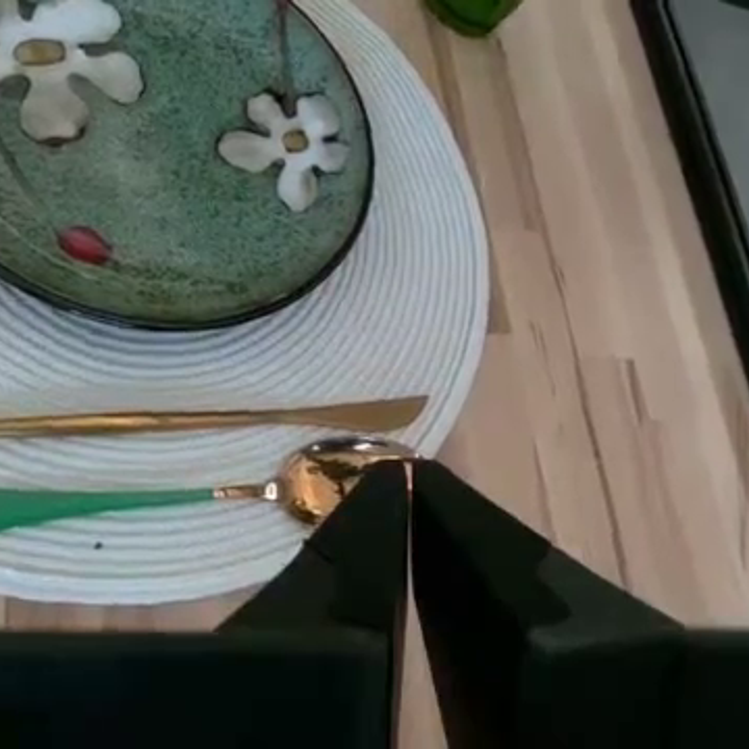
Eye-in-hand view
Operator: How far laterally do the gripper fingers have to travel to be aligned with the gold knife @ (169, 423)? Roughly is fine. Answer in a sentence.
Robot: Measured sideways from the fingers, the position of the gold knife @ (169, 423) is 3in left.
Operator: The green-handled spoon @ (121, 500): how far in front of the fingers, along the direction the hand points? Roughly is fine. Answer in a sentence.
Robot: The along-axis distance from the fingertips to the green-handled spoon @ (121, 500) works out to 6in.
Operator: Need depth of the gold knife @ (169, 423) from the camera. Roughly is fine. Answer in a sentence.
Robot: From the viewpoint of this photo, the gold knife @ (169, 423) is 11in away.
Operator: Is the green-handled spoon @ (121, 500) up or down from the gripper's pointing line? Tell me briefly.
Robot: It's down in the gripper's frame.
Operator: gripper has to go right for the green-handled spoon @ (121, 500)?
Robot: No.
